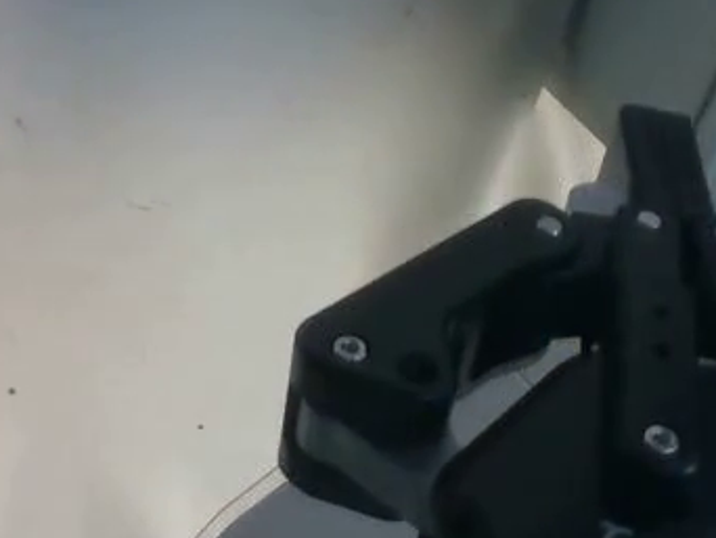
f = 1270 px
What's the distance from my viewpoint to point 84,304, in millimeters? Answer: ~542 mm
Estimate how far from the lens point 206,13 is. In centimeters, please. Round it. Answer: ~47 cm
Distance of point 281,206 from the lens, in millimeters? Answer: ~569 mm
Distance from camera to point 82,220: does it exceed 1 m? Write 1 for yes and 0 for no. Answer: 0
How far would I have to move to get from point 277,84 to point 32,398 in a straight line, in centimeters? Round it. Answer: ~17 cm
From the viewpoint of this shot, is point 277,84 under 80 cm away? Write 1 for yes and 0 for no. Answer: 1
